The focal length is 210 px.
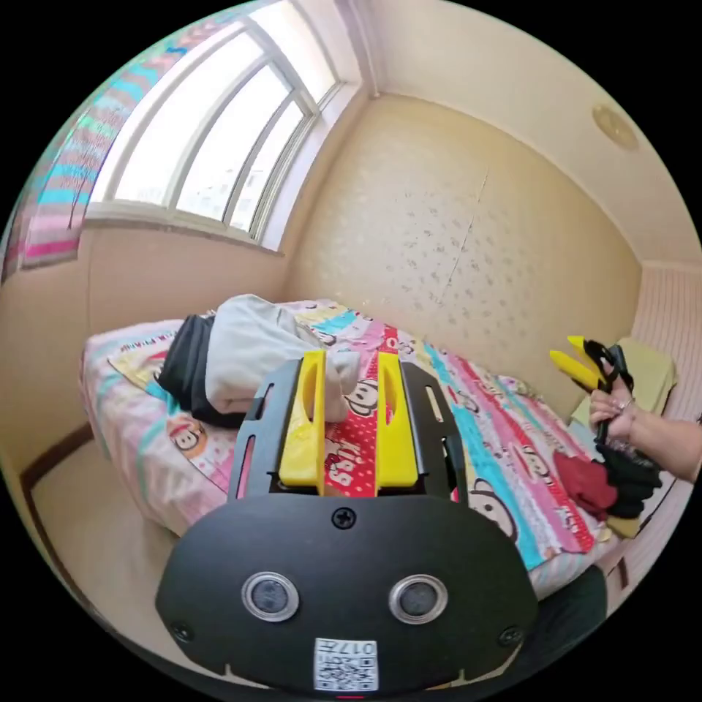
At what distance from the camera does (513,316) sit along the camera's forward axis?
56.16 inches

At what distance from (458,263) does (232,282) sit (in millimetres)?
1685

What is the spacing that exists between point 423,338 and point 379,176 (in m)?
1.486

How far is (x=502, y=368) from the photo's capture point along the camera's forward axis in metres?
1.556

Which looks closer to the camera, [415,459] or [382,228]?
[415,459]

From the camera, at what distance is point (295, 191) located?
126.3 centimetres

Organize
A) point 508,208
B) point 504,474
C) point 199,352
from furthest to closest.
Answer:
point 508,208 > point 504,474 > point 199,352

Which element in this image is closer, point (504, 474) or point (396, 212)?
point (504, 474)

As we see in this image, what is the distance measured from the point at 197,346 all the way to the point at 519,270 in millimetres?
2082

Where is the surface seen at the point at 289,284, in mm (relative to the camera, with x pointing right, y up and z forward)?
(-610, 691, 1815)

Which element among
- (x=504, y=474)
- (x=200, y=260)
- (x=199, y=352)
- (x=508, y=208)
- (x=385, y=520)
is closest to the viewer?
(x=385, y=520)

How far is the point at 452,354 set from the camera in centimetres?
162.6

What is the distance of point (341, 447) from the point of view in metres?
0.352

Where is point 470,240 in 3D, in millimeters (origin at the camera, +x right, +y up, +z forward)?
(946, 960, 1361)

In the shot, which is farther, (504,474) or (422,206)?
(422,206)

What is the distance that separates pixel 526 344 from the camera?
4.762 ft

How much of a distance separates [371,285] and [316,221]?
0.779m

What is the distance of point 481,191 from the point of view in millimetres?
1205

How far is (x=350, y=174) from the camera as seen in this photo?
4.628 feet

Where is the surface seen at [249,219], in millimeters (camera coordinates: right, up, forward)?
(-837, 1110, 1310)

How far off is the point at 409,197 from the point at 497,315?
4.024 feet

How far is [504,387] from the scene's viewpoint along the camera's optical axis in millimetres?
1298

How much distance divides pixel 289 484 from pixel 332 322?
45.37 inches
